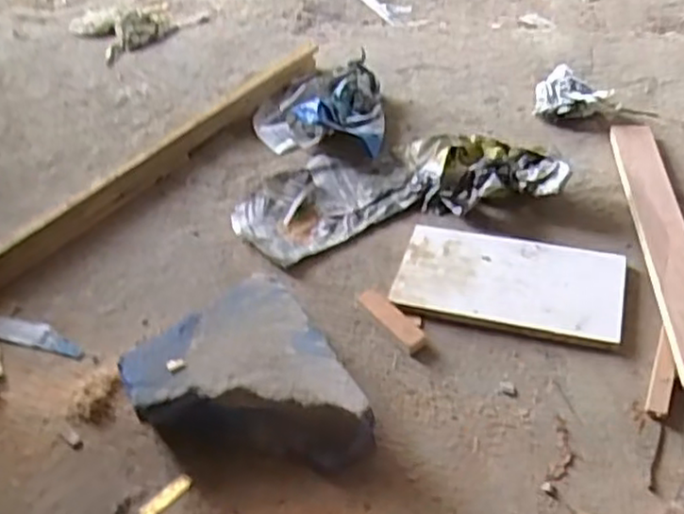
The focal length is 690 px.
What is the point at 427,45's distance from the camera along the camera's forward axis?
1.276 metres

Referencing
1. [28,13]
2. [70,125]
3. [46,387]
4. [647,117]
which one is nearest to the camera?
[46,387]

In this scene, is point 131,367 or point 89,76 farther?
point 89,76

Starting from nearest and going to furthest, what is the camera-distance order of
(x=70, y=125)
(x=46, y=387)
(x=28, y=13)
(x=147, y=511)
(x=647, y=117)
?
(x=147, y=511) < (x=46, y=387) < (x=647, y=117) < (x=70, y=125) < (x=28, y=13)

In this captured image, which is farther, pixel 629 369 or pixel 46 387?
pixel 46 387

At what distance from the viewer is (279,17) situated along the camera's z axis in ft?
4.640

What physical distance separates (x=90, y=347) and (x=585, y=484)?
1.951 feet

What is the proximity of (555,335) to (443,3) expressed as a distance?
909mm

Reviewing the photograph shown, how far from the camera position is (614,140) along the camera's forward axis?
98.5 cm

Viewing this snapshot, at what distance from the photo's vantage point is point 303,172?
1014mm

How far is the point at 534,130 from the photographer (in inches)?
42.18

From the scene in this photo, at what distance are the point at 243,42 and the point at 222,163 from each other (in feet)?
1.126

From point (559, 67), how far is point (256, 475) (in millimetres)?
802

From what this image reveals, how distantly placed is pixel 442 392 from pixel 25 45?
1.116 m

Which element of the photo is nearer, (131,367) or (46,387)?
(131,367)

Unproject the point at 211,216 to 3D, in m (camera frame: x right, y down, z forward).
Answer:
(-0.186, -0.057, 1.005)

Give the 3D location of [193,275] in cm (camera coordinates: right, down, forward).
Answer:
(-19.8, 2.5, 94.3)

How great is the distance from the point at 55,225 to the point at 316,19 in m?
0.700

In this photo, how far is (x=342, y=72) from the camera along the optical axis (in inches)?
44.32

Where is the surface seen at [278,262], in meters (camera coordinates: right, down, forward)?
(-0.082, 0.007, 0.907)

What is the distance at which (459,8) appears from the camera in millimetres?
1424

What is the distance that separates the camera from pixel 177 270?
0.949m

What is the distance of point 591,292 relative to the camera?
818mm
